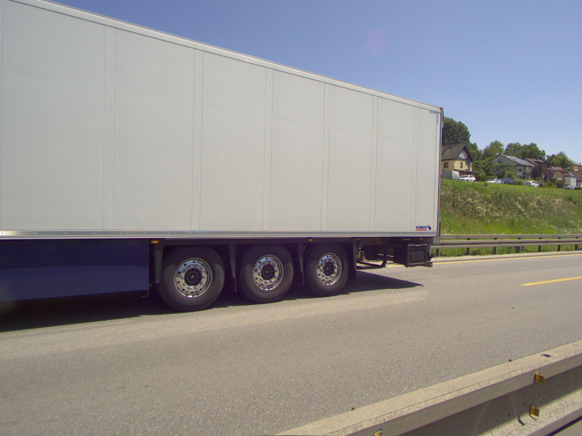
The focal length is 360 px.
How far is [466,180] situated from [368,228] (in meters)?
49.6

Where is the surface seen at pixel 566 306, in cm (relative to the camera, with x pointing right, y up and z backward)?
(488, -150, -631)

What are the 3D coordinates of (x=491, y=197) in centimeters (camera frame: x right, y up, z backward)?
(2271, 225, -4038)

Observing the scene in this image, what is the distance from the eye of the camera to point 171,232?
5310 mm

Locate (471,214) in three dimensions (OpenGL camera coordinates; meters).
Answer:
(16.94, 0.31, -33.54)

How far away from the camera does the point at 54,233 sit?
15.0ft

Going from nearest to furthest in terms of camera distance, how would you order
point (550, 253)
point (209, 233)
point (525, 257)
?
point (209, 233)
point (525, 257)
point (550, 253)

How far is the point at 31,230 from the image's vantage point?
4.44 m

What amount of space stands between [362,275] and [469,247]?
11049 mm

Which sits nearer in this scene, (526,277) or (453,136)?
(453,136)

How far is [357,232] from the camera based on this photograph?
23.6 ft

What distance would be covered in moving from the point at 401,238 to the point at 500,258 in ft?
25.0

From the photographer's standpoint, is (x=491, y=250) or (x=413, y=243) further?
(x=491, y=250)

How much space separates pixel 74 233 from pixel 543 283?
32.2ft

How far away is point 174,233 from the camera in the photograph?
534 cm

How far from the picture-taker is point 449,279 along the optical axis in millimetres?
8908

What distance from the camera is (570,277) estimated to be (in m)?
9.78

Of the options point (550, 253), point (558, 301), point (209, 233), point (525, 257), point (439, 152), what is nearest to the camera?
point (209, 233)

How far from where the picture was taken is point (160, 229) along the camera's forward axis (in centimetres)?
522

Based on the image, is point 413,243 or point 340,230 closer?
point 340,230

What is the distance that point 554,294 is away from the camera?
733 centimetres

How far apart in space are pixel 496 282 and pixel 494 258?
6.17 m

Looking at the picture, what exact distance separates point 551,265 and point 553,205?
54.1m
